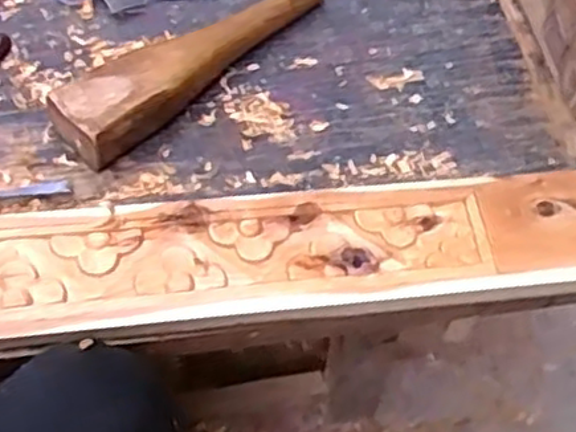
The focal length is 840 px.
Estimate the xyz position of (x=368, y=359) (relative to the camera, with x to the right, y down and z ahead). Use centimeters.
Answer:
(9.1, 16.2, 94.9)

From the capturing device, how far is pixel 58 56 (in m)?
0.76

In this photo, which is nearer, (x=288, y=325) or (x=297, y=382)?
(x=288, y=325)

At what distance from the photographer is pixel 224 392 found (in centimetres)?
100.0

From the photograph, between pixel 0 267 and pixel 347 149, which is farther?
pixel 347 149

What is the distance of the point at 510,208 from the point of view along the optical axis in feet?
2.16

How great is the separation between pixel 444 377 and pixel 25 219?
657 millimetres

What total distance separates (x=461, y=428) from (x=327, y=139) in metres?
0.53

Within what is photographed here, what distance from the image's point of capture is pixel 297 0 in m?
0.78

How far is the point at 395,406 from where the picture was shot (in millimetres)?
1092

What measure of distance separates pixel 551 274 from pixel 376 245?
0.434 ft

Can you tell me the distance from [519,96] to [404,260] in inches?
9.02

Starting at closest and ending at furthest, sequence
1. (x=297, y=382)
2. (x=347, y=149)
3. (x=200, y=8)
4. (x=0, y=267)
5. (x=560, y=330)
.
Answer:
(x=0, y=267), (x=347, y=149), (x=200, y=8), (x=297, y=382), (x=560, y=330)

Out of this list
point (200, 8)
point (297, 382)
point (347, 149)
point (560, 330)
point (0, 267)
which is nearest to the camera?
point (0, 267)

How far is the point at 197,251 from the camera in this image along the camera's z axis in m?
0.62

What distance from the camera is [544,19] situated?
1.50m

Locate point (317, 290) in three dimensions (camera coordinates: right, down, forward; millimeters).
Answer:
(21, 55, 616)

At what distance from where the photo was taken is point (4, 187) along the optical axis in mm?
675

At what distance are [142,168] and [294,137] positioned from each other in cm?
13.2

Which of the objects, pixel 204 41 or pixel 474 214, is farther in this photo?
pixel 204 41

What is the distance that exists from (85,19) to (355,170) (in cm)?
29.4

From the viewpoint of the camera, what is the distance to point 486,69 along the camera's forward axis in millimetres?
780

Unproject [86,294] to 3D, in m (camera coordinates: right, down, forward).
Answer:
(-0.142, 0.056, 0.601)
